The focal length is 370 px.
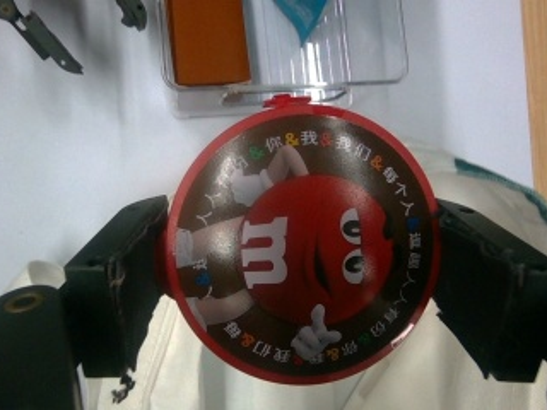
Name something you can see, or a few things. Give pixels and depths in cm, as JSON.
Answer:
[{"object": "tin", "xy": [303, 246], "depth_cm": 8.9}]

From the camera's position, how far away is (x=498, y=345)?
7.3 cm

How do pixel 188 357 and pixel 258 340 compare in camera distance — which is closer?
pixel 258 340

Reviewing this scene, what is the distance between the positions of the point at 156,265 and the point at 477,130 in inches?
13.70

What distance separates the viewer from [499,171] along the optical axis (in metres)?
0.354

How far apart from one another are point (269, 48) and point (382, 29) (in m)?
0.104

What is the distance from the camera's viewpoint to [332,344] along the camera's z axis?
0.090 metres

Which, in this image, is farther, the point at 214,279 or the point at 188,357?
the point at 188,357

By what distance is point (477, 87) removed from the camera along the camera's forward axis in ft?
1.145

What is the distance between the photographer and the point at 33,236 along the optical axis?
0.258 metres

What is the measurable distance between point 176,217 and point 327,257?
0.120 ft

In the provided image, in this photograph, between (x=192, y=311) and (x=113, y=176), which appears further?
(x=113, y=176)

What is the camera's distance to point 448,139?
34.1cm

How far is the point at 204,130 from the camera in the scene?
288mm

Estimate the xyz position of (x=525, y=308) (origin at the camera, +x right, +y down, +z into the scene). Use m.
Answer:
(0.045, 0.019, 0.069)

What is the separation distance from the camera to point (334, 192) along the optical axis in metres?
0.088

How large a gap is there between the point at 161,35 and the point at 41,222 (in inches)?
6.49

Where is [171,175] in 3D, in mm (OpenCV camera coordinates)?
(-78, -23, 282)
